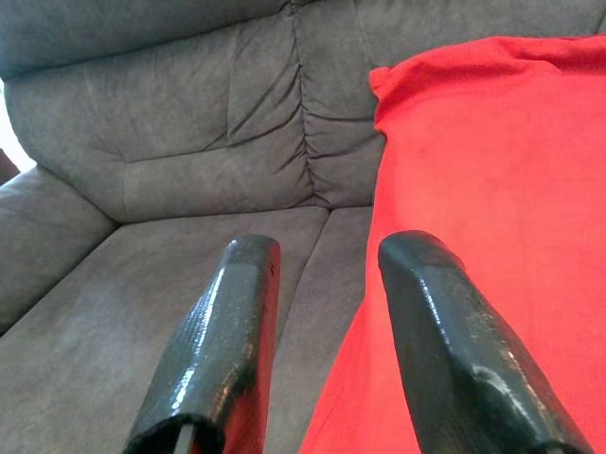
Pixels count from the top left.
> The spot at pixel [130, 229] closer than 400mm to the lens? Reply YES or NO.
NO
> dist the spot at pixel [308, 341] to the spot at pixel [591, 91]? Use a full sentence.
The vector from the spot at pixel [308, 341] to the spot at pixel [591, 91] has a length of 416mm.
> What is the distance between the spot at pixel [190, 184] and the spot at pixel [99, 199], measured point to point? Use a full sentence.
The 3D distance between the spot at pixel [190, 184] and the spot at pixel [99, 199] comes to 232mm.
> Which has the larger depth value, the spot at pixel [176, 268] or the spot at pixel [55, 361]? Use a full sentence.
Measured from the camera, the farther of the spot at pixel [176, 268] and the spot at pixel [55, 361] is the spot at pixel [176, 268].
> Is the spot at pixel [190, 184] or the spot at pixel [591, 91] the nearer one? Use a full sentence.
Comparing the spot at pixel [190, 184] with the spot at pixel [591, 91], the nearer to the camera is the spot at pixel [591, 91].
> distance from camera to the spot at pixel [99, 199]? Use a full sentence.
The depth of the spot at pixel [99, 199] is 799mm.
